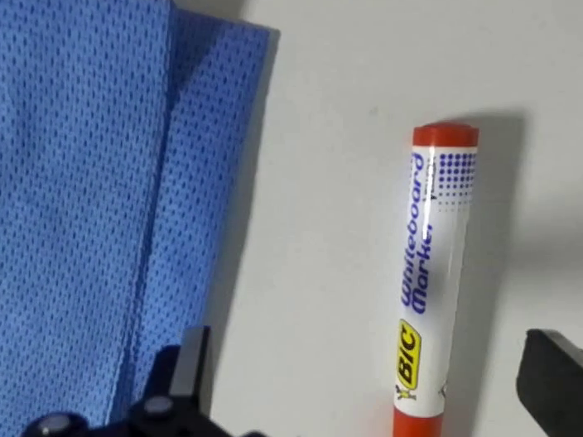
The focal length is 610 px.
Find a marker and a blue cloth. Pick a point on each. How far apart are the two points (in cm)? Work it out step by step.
Marker: at (445, 141), depth ≈ 18.7 cm
Blue cloth: at (66, 91), depth ≈ 20.8 cm
Difference across the image ≈ 12.5 cm
Depth difference = 20.8 − 18.7 = 2.1 cm
Distance = √(difference across the image² + depth difference²) = √(12.5² + 2.1²) = 12.7 cm
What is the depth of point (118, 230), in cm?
22.1
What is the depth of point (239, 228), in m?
0.223
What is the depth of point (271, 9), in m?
0.202
